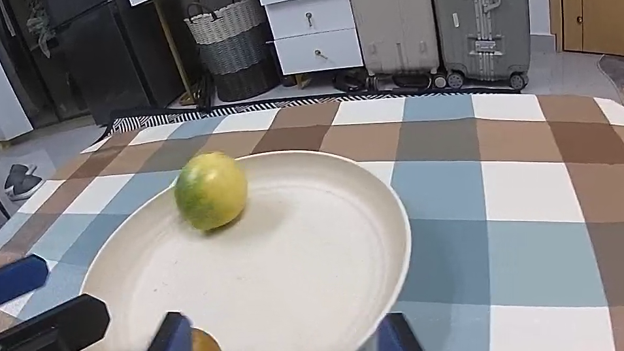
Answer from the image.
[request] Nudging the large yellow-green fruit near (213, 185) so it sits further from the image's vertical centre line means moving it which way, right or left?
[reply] left
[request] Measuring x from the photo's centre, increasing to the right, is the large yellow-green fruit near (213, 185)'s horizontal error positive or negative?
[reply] negative
